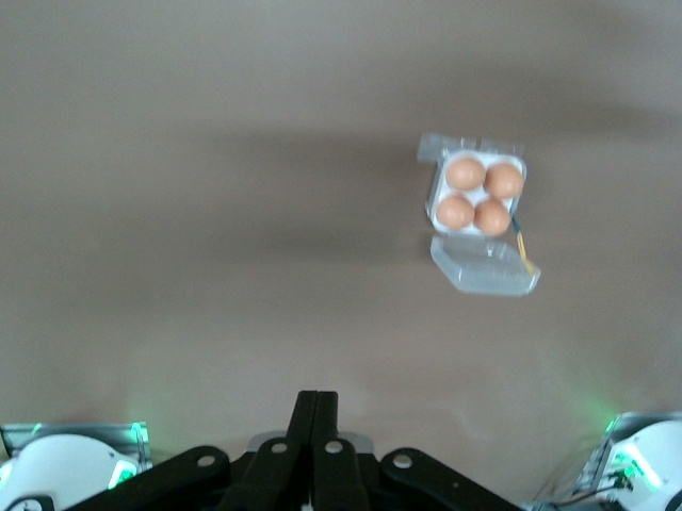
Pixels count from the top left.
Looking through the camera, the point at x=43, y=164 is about 432 millimetres away.
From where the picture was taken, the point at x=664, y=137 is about 511 millimetres away.
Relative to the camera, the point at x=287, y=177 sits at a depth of 474 millimetres.
